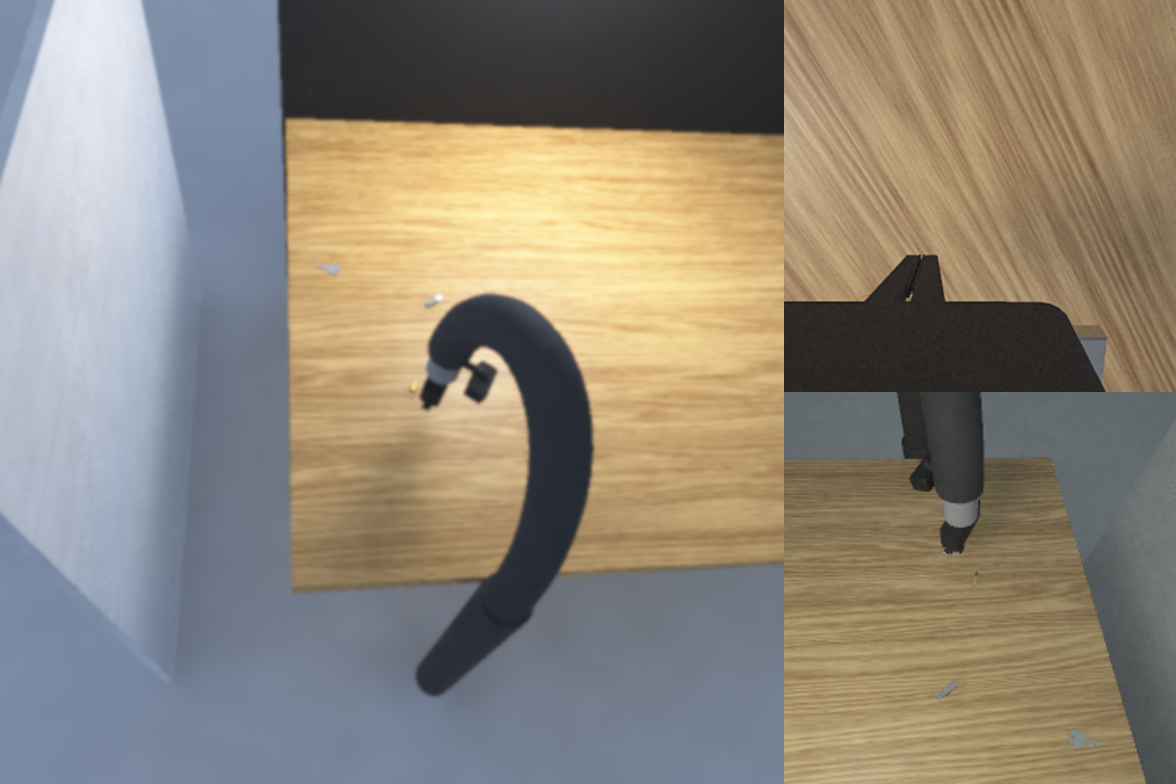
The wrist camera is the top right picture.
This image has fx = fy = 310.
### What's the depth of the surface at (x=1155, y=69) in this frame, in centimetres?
16.0 centimetres

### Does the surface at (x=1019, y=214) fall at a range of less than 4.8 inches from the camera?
no

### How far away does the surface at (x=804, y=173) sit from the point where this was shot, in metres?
0.166 metres

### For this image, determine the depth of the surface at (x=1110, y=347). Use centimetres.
20.3 centimetres

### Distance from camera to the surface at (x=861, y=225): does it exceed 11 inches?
no

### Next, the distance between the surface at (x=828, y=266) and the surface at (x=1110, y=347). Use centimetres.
18.2 centimetres

